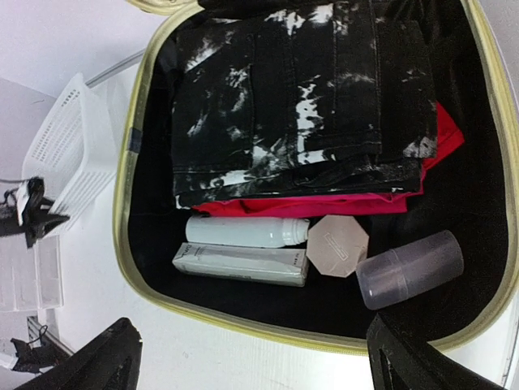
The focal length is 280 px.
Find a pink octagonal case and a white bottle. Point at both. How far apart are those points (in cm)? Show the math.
Pink octagonal case: pixel (336, 244), depth: about 26.9 cm
White bottle: pixel (247, 231), depth: about 31.4 cm
Gap across the image: about 9.1 cm
Depth gap = 31.4 - 26.9 = 4.5 cm
Total distance = sqrt(gap across the image^2 + depth gap^2) = sqrt(9.1^2 + 4.5^2) = 10.2 cm
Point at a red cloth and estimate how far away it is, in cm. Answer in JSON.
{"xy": [324, 203], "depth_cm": 26.4}
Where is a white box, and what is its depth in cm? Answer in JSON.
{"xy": [239, 265], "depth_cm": 30.0}
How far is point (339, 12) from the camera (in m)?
0.233
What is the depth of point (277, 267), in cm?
28.4
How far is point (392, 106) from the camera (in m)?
0.210
